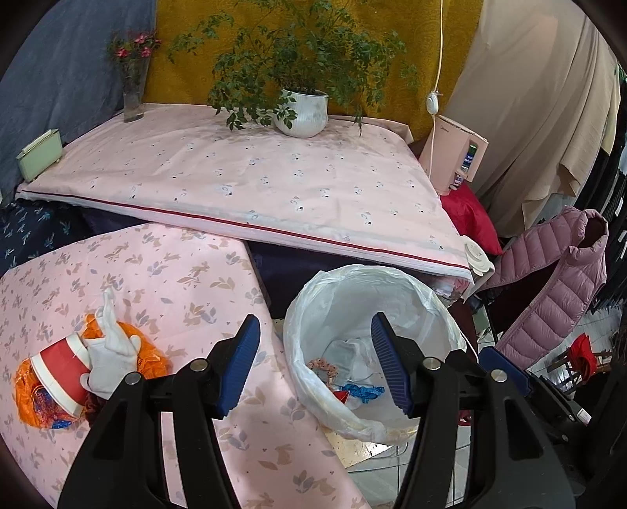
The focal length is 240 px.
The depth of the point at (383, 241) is 14.9 in.
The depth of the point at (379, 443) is 7.4 in.
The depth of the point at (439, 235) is 16.5 in.
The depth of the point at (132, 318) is 9.7 in.
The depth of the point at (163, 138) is 21.5 in.
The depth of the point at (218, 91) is 17.6 in.
